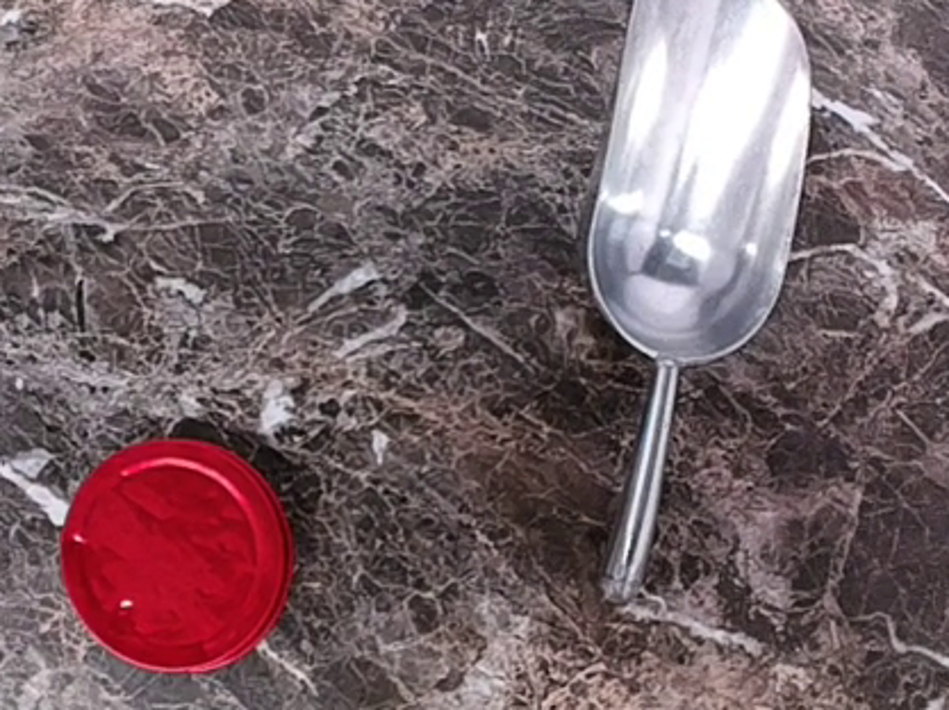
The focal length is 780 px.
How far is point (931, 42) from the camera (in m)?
0.257
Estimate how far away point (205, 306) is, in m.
0.223
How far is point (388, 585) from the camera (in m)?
0.209
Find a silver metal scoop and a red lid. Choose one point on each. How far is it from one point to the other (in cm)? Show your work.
Silver metal scoop: at (697, 203), depth ≈ 18.8 cm
Red lid: at (176, 538), depth ≈ 19.7 cm
Offset across the image ≈ 16.1 cm
Depth offset = 19.7 − 18.8 = 0.9 cm
Total distance = √(offset across the image² + depth offset²) = √(16.1² + 0.9²) = 16.1 cm
